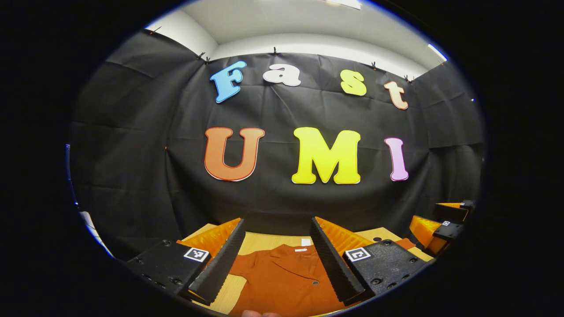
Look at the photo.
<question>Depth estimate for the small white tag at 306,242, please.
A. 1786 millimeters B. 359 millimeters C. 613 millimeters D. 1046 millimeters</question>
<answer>C. 613 millimeters</answer>
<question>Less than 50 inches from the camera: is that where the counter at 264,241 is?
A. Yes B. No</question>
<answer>A. Yes</answer>
